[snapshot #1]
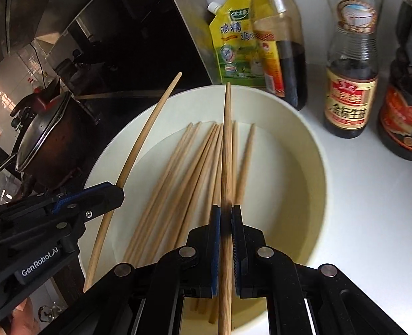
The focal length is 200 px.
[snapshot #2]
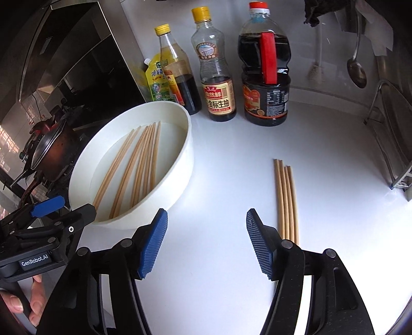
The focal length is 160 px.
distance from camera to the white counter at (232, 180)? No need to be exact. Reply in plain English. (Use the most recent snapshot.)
Close to 10 inches.
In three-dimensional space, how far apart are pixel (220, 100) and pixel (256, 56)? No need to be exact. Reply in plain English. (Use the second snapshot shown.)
roughly 5 inches
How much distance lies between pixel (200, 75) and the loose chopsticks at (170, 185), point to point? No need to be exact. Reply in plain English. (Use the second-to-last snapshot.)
Somewhere around 9 inches.
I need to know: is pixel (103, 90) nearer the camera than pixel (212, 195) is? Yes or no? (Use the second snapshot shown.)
No
